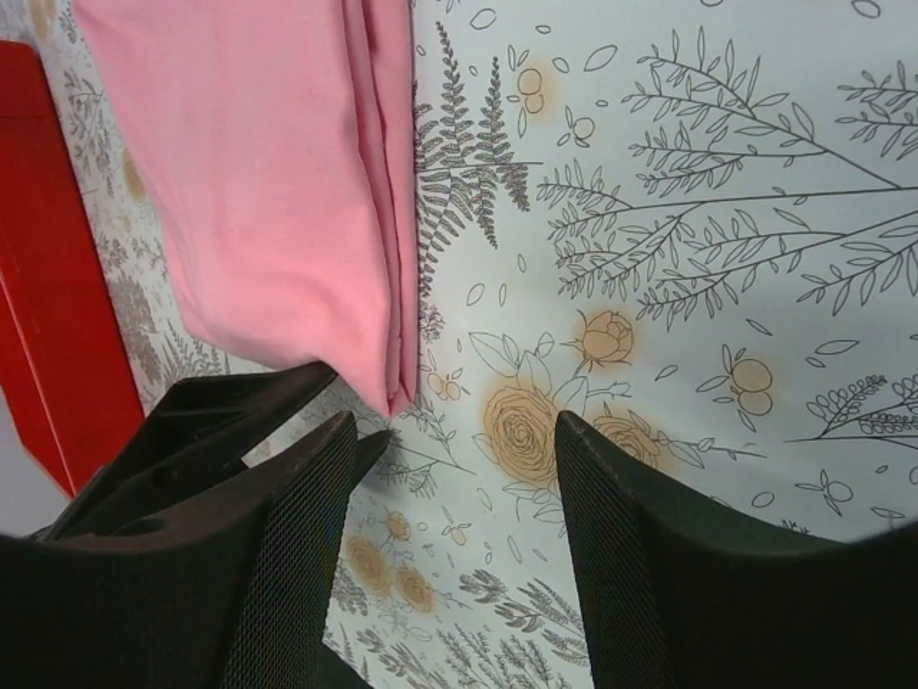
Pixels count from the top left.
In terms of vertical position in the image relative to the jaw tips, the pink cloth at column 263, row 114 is further up.
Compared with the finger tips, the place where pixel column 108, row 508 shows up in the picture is lower.
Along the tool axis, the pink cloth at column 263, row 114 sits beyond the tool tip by 15.3 cm.
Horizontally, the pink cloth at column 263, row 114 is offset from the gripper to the left.
